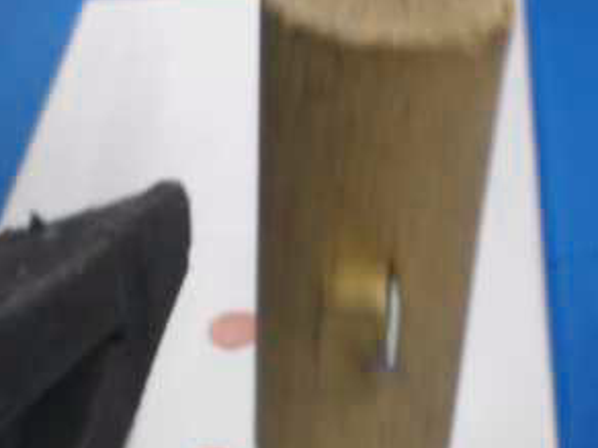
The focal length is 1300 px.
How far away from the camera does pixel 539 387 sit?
439 millimetres

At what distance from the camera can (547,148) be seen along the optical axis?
537 millimetres

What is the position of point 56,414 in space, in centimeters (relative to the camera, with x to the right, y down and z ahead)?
(-2.6, 2.0, 14.1)

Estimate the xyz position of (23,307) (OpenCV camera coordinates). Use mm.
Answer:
(-24, 7, 117)

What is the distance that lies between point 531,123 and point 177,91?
162mm

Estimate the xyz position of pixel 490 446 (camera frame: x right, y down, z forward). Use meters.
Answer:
(0.062, 0.072, 0.423)

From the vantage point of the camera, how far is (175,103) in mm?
588

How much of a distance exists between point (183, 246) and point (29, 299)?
2.00 inches

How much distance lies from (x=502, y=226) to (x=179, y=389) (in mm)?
145

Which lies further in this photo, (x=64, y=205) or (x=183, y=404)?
(x=64, y=205)

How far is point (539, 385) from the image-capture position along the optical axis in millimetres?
439

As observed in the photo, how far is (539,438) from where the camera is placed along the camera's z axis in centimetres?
42.3

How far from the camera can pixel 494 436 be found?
0.426 metres

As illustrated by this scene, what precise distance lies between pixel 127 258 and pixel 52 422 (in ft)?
0.062

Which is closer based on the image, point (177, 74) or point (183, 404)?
point (183, 404)

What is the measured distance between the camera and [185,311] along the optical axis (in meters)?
0.461

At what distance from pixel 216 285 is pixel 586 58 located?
217mm

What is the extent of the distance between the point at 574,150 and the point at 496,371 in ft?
0.419

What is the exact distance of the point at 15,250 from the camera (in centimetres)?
13.2

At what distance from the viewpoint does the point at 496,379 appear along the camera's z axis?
44.4cm
